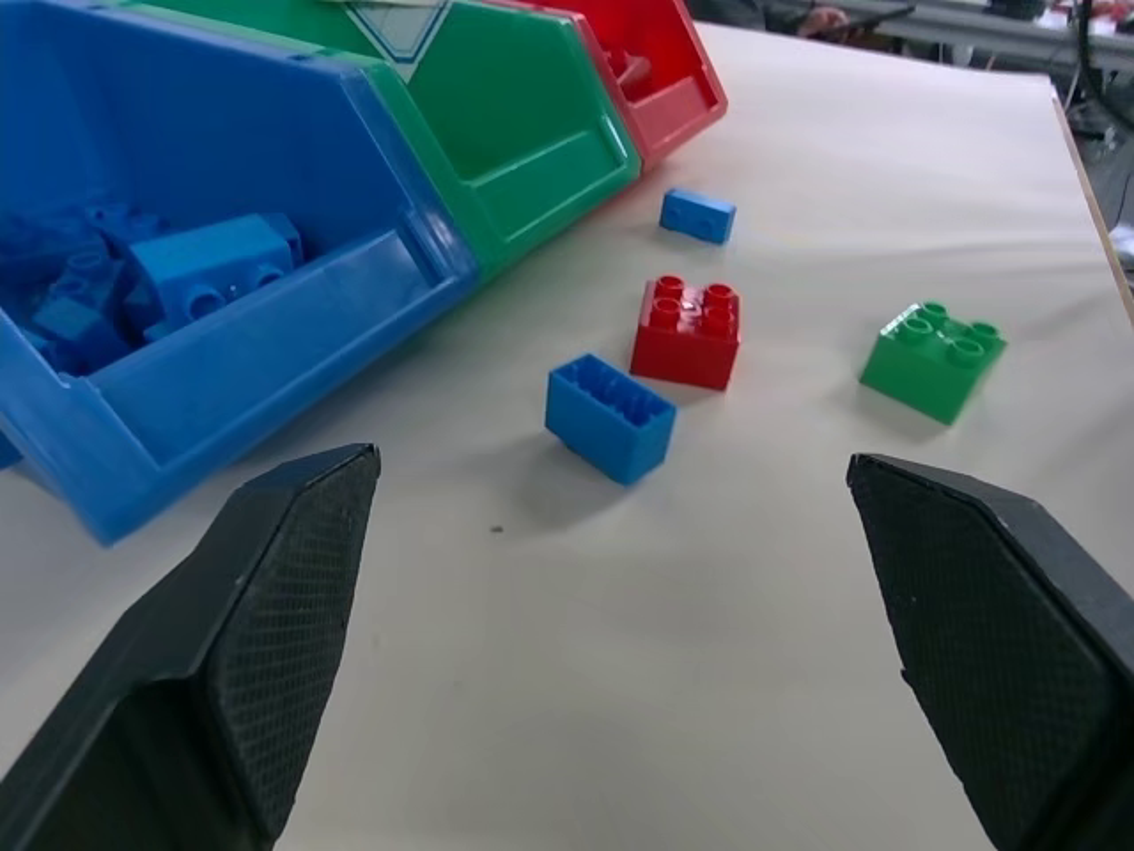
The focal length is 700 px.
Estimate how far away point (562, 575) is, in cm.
15.8
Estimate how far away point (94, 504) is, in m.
0.118
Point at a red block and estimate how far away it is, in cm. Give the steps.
Pixel: (686, 341)
Opposite edges: (640, 322), (739, 340)
Apparent size = √((739 - 640)² + (340 - 322)²) = 101 px
Real size ≈ 3.0 cm
Depth = focal length · real size / apparent size = 700 · 3.0 / 101 = 20.8 cm
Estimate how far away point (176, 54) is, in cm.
19.7
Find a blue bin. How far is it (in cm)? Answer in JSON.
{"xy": [174, 399], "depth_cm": 13.2}
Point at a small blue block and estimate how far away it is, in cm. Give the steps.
Pixel: (608, 417)
Opposite edges: (550, 380), (664, 456)
Apparent size = √((664 - 550)² + (456 - 380)²) = 137 px
Real size ≈ 3.5 cm
Depth = focal length · real size / apparent size = 700 · 3.5 / 137 = 17.9 cm
